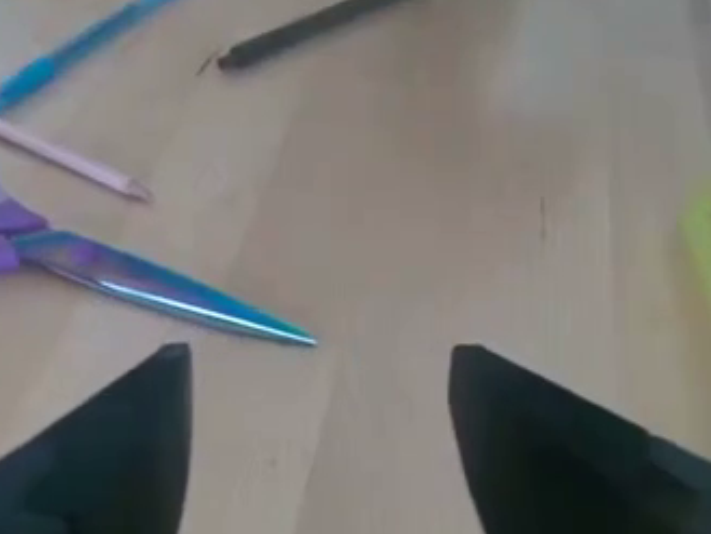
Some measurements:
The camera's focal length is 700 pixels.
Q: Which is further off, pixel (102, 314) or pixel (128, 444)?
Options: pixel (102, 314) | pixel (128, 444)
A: pixel (102, 314)
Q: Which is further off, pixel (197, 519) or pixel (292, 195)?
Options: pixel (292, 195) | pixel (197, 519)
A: pixel (292, 195)
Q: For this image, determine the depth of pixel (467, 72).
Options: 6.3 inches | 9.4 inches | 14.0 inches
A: 14.0 inches
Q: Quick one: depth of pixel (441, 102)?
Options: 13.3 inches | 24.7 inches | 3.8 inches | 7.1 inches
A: 13.3 inches
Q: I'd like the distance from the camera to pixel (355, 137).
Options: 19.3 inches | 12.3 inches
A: 12.3 inches
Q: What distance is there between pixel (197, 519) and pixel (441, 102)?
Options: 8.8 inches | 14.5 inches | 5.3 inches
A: 8.8 inches
